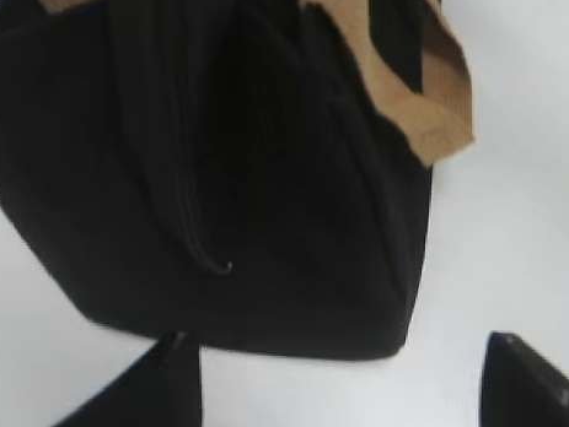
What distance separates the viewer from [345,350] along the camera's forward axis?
0.880ft

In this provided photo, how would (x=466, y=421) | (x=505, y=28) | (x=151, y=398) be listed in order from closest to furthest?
1. (x=151, y=398)
2. (x=466, y=421)
3. (x=505, y=28)

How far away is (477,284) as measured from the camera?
279 mm

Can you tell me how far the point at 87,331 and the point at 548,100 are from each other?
0.850 feet

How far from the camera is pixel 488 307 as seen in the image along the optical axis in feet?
0.899

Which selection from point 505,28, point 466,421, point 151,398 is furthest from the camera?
point 505,28

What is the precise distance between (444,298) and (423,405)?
4.9cm

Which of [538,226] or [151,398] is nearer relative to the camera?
[151,398]

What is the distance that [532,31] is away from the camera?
32.8 cm

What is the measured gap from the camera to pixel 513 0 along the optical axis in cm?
33.6

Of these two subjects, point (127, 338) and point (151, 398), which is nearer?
point (151, 398)

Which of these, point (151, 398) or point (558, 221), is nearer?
point (151, 398)

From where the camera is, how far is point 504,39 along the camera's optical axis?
0.328m

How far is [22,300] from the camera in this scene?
0.991 ft

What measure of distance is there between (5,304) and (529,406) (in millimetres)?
272

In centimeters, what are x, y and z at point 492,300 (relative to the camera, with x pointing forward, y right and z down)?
(27.5, 9.7, 4.0)

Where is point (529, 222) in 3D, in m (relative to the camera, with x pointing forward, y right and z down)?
(0.287, 0.119, 0.004)

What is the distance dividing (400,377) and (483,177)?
0.108m

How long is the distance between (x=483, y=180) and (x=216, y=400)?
16.6cm

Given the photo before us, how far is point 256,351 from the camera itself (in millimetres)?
276

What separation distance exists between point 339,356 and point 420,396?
40 millimetres

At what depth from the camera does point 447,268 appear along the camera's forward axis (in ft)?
0.930

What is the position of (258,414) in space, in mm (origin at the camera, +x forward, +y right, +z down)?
(270, -11, 89)
